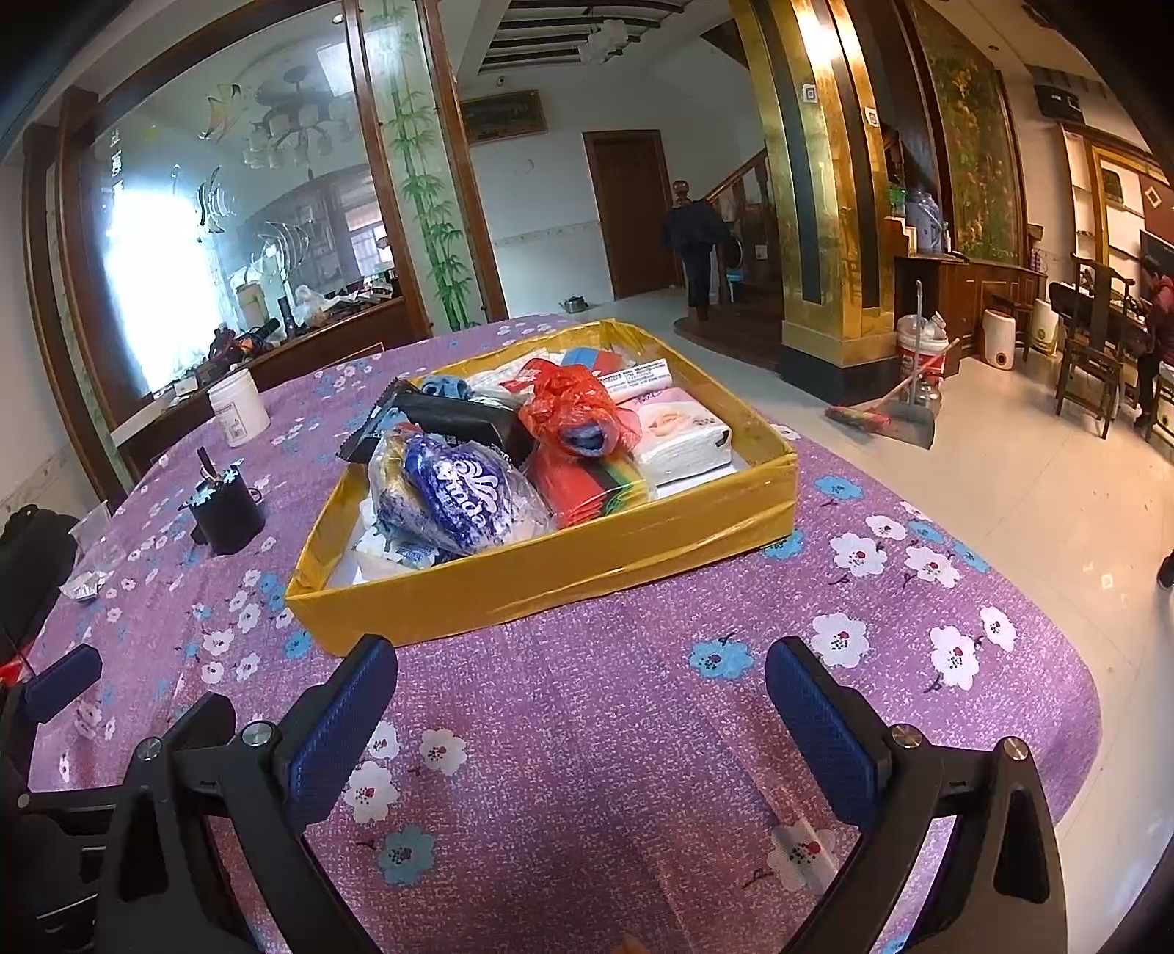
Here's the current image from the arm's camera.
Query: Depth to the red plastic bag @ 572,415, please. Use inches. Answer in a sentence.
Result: From where the picture was taken, the red plastic bag @ 572,415 is about 9.1 in away.
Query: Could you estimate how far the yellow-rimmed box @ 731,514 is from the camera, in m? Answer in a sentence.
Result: Along the camera's viewing axis, the yellow-rimmed box @ 731,514 is 0.178 m out.
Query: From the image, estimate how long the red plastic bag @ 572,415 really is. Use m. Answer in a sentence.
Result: The physical length of the red plastic bag @ 572,415 comes to roughly 0.064 m.
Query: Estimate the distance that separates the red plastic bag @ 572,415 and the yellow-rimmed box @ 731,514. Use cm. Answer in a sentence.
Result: Measured point to point, the red plastic bag @ 572,415 and the yellow-rimmed box @ 731,514 are 9.9 cm apart.
